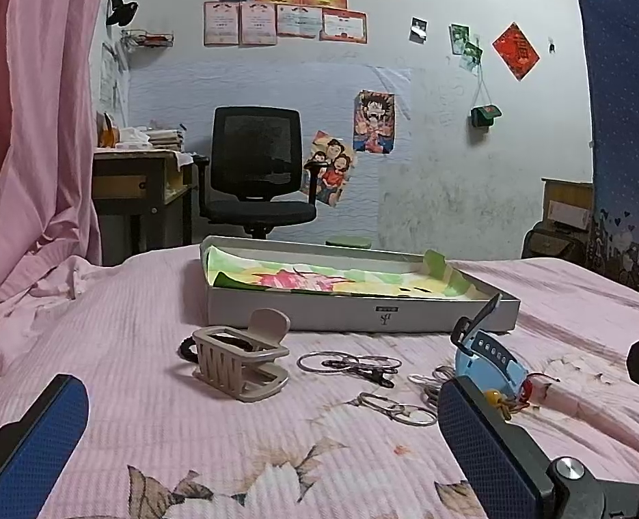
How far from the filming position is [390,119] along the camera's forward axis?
2352 millimetres

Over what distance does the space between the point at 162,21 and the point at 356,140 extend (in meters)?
1.301

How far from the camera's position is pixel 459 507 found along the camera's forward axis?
147 mm

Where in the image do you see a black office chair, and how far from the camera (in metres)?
(257, 165), 2.043 metres

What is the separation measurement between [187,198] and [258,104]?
649 mm

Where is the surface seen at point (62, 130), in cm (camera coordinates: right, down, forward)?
(-62.8, -32.7, 86.8)

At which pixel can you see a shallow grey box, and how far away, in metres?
(359,313), 0.379 metres

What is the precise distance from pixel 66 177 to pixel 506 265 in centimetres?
104.4

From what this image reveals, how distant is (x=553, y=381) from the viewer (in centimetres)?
28.9

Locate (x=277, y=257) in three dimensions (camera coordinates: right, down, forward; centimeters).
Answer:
(-5.9, -0.2, 59.9)

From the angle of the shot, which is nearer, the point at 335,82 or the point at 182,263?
the point at 182,263

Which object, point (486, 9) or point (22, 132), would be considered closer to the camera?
point (22, 132)

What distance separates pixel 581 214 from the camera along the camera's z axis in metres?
1.554

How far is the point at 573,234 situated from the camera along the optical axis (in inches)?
61.30

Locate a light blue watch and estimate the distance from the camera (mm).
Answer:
(488,361), 278 mm

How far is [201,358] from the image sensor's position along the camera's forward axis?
24.9 centimetres

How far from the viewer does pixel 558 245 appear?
1.534m

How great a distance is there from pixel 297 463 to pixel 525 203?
9.583ft

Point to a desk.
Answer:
(140, 179)

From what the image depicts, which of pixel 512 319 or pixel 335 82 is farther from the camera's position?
pixel 335 82

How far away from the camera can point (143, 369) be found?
250 millimetres
